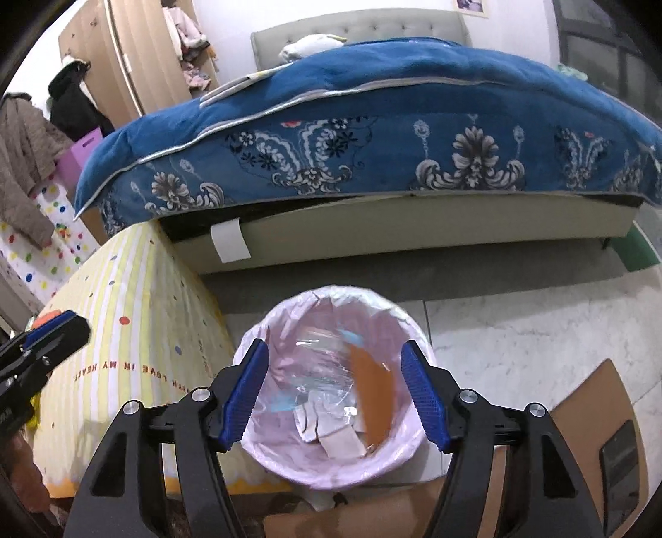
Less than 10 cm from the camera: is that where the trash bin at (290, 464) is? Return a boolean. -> False
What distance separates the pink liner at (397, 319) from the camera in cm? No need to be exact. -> Approx. 32 cm
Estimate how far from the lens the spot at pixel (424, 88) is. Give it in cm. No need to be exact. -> Approx. 28 cm
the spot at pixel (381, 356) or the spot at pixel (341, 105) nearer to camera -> The spot at pixel (341, 105)
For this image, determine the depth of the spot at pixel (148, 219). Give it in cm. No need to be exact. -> Approx. 49 cm
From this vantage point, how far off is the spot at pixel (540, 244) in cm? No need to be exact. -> Approx. 67 cm
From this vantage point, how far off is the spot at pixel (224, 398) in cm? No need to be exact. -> Approx. 7 cm
